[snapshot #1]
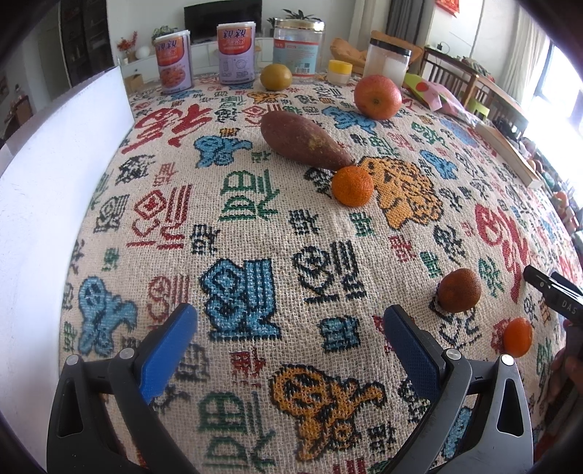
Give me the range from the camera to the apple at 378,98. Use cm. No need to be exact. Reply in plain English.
The apple at 378,98 has a depth from the camera of 23 cm.
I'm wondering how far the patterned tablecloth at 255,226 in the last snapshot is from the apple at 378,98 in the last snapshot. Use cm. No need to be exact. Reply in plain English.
The distance from the apple at 378,98 in the last snapshot to the patterned tablecloth at 255,226 in the last snapshot is 24 cm.
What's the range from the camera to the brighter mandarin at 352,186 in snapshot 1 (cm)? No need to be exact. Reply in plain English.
Seen from the camera, the brighter mandarin at 352,186 in snapshot 1 lies at a depth of 16 cm.
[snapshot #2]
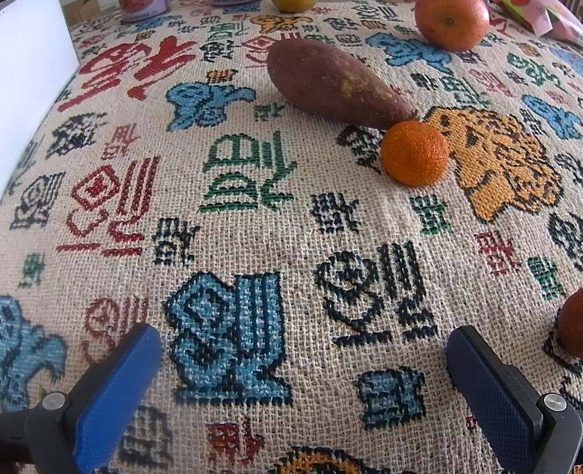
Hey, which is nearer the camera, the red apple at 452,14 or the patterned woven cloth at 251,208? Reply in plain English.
Looking at the red apple at 452,14 and the patterned woven cloth at 251,208, what sits nearer the lens is the patterned woven cloth.
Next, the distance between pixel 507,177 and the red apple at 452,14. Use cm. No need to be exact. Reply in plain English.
Measured in 3D, the distance from pixel 507,177 to the red apple at 452,14 is 17 cm.
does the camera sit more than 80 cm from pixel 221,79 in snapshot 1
No.
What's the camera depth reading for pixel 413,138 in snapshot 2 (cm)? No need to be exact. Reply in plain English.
The camera sees pixel 413,138 in snapshot 2 at a depth of 14 cm.
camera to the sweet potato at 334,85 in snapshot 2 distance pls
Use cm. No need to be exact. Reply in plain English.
The distance between the lens and the sweet potato at 334,85 in snapshot 2 is 16 cm.
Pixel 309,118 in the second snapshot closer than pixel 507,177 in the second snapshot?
No.
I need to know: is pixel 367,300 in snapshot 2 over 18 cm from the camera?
No.
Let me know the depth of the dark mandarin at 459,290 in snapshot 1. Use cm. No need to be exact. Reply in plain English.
The dark mandarin at 459,290 in snapshot 1 appears at a camera distance of 11 cm.
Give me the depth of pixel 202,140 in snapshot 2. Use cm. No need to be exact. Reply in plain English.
Pixel 202,140 in snapshot 2 has a depth from the camera of 18 cm.
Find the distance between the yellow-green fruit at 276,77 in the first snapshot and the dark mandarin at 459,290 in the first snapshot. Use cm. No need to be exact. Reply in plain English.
Measured in 3D, the distance from the yellow-green fruit at 276,77 in the first snapshot to the dark mandarin at 459,290 in the first snapshot is 35 cm.
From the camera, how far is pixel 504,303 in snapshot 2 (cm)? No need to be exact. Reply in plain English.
The range from the camera to pixel 504,303 in snapshot 2 is 12 cm.
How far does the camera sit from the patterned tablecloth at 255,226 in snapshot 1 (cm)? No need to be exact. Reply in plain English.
Seen from the camera, the patterned tablecloth at 255,226 in snapshot 1 lies at a depth of 15 cm.
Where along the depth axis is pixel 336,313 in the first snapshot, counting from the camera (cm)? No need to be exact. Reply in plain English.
The image puts pixel 336,313 in the first snapshot at a depth of 12 cm.
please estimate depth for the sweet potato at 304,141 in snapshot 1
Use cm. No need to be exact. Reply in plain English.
The sweet potato at 304,141 in snapshot 1 lies at roughly 17 cm from the camera.
